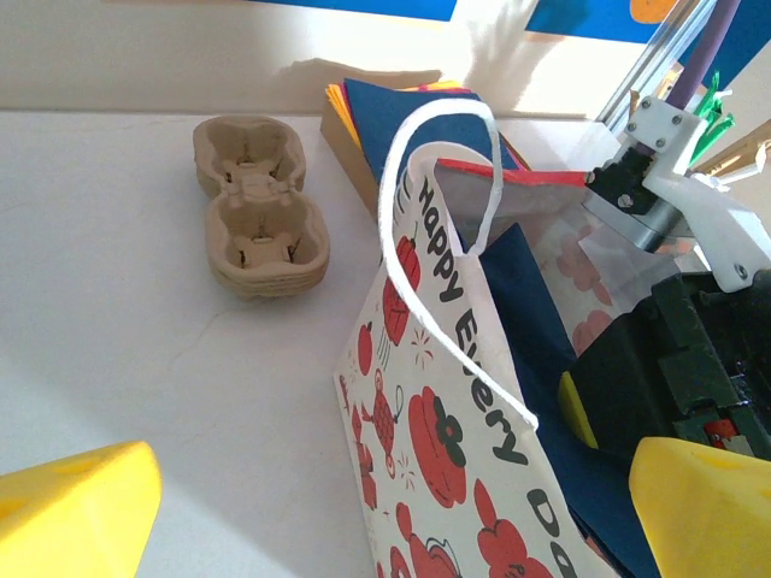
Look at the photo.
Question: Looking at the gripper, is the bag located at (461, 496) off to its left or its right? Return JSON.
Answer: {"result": "right"}

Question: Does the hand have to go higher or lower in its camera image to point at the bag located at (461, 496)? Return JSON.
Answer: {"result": "down"}

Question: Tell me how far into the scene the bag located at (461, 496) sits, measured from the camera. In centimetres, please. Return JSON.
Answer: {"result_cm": 20.7}

